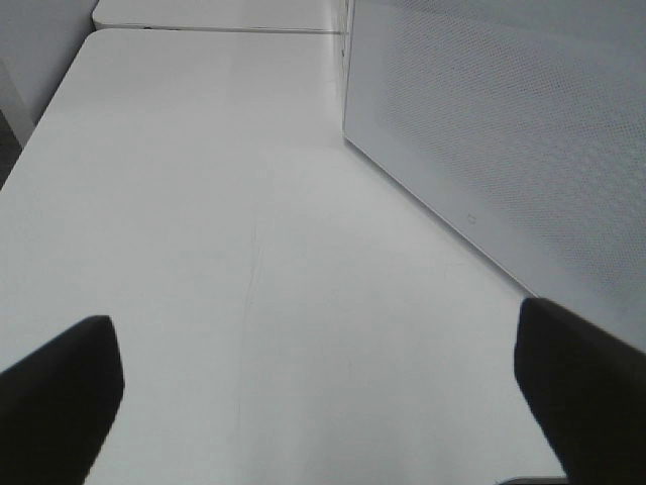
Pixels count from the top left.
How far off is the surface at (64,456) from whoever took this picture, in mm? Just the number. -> 96
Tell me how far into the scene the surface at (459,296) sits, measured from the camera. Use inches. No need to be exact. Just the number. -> 17
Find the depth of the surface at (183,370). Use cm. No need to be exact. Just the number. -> 38
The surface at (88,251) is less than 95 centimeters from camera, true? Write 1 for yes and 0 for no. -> 1
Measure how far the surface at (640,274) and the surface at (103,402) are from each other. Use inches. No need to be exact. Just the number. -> 13
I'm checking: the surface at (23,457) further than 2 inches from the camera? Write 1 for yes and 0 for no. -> 1
